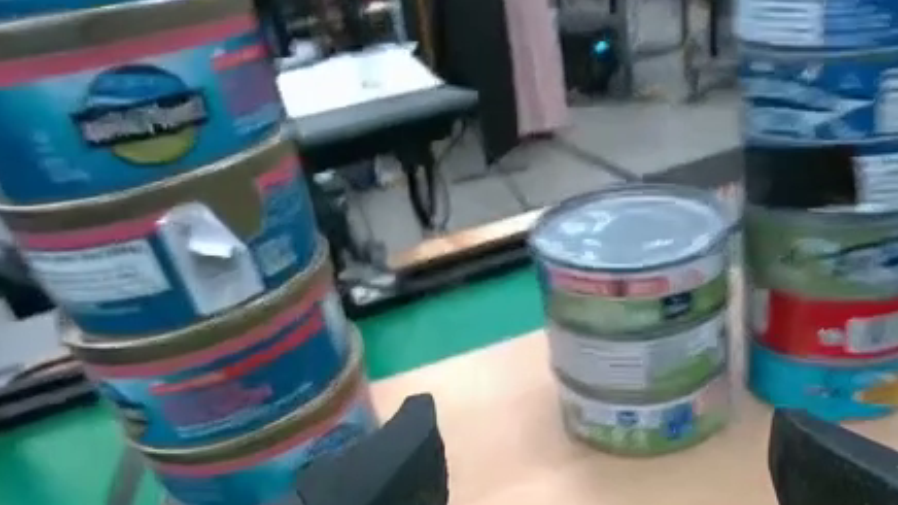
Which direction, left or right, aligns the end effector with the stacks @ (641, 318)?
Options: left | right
right
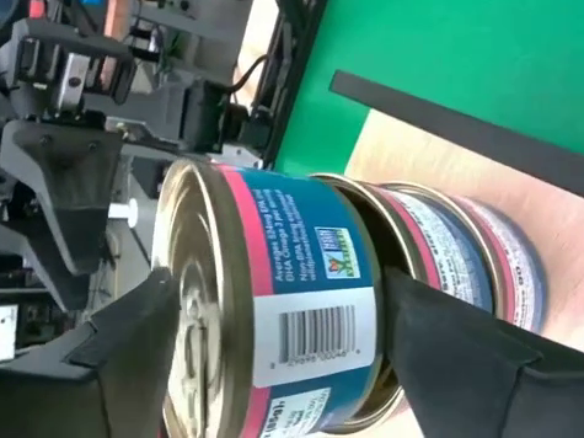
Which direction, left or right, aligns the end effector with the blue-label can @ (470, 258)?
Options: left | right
right
